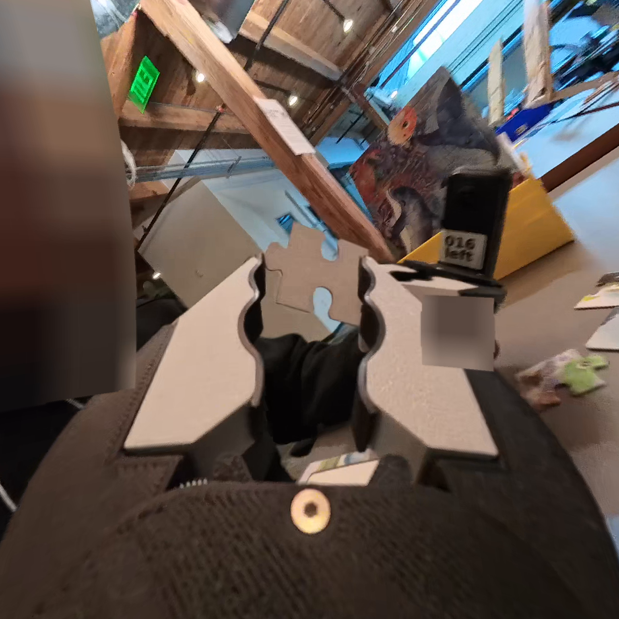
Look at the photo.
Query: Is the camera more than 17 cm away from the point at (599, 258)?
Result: Yes
